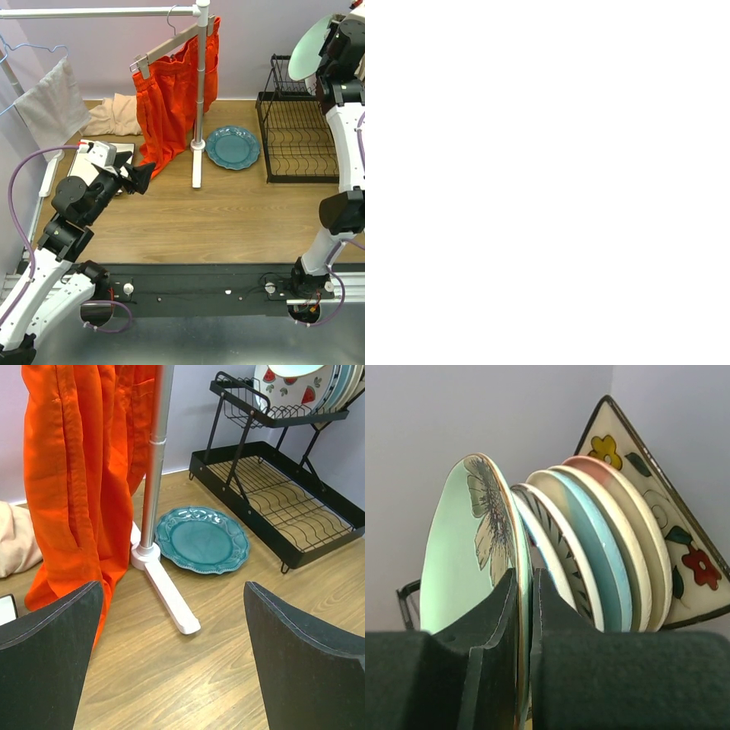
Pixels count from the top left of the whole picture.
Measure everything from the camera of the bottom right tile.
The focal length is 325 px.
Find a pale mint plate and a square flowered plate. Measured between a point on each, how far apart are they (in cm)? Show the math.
Pale mint plate: pixel (472, 548), depth ≈ 22.6 cm
Square flowered plate: pixel (671, 532), depth ≈ 28.4 cm
Difference in the image plane ≈ 16.2 cm
Depth difference = 28.4 - 22.6 = 5.8 cm
Distance = √(difference in the image plane² + depth difference²) = √(16.2² + 5.8²) = 17.2 cm
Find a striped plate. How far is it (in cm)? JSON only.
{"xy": [553, 539], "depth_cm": 26.7}
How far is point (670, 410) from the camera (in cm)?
33.6
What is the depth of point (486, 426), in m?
0.368
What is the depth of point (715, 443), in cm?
30.1
